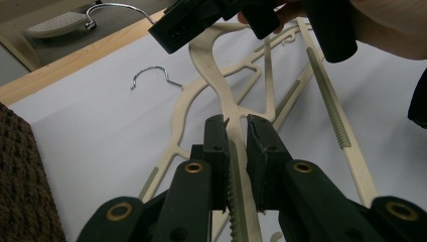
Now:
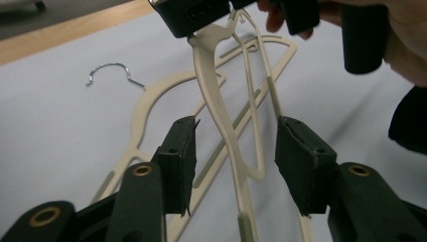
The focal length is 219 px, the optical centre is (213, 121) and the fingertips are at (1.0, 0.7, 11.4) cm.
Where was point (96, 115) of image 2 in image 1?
[140, 116]
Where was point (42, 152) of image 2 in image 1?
[97, 152]
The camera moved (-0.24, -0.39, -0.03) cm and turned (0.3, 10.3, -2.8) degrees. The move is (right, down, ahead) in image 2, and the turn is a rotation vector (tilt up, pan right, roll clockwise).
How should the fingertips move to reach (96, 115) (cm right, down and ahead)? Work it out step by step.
Match in image 1: (140, 116)
Lens distortion: small
With the camera's turn undone = (140, 116) rotated by (-0.3, -10.3, 2.8) degrees = (93, 112)
Disparity in x = 93 - 96 = -3 px, too small to triangulate
Depth by eye ≈ 24.3 cm
Right of the camera = (x - centre x) · depth / focal length = (96 - 213) · 24.3 / 219 = -13.0 cm
Down from the camera = (y - centre y) · depth / focal length = (115 - 121) · 24.3 / 219 = -0.7 cm
Offset = (right, down, depth) - fingertips = (-13.0, -0.7, 24.3) - (1.0, 0.7, 11.4) = (-14.0, -1.4, 12.9) cm
Would closing now pinch that exact spot? no
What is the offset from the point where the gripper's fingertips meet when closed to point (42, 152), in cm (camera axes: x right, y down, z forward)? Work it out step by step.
Match in image 1: (97, 152)
Lens distortion: small
With the camera's turn undone = (97, 152) rotated by (-0.3, -10.3, 2.8) degrees = (39, 150)
Disparity in x = 39 - 42 = -3 px, too small to triangulate
Depth by eye ≈ 21.3 cm
Right of the camera ≈ -16.8 cm
Down from the camera ≈ 3.1 cm
Offset = (right, down, depth) - fingertips = (-16.8, 3.1, 21.3) - (1.0, 0.7, 11.4) = (-17.8, 2.4, 9.9) cm
Would closing now pinch that exact spot? no
